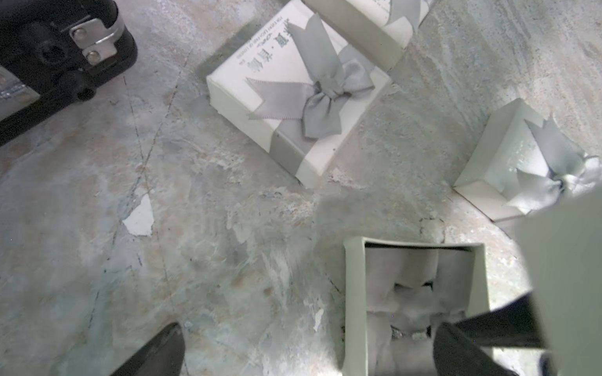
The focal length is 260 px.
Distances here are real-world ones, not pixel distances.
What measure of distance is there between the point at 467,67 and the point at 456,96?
0.098ft

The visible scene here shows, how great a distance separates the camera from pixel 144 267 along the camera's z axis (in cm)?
14.4

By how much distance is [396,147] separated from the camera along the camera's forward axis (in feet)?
0.607

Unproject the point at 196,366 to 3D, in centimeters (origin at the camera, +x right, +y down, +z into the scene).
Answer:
(-5.3, 8.6, 13.9)

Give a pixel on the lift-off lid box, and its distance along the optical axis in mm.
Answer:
(355, 309), 141 mm

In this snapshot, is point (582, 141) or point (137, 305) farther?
point (582, 141)

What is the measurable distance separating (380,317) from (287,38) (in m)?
0.151

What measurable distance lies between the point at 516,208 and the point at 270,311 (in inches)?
6.44

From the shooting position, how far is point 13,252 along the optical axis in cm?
13.6

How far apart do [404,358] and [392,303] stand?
2.9 centimetres

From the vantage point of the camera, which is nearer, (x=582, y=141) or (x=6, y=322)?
(x=6, y=322)

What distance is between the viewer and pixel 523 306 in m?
0.093

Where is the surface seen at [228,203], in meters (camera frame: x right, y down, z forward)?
(-0.042, 0.008, 0.158)

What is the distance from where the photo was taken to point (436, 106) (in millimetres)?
198

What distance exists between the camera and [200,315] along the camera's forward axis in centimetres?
14.4

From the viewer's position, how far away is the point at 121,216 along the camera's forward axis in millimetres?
147

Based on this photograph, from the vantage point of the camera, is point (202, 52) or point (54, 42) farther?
point (202, 52)

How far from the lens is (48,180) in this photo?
0.145 meters
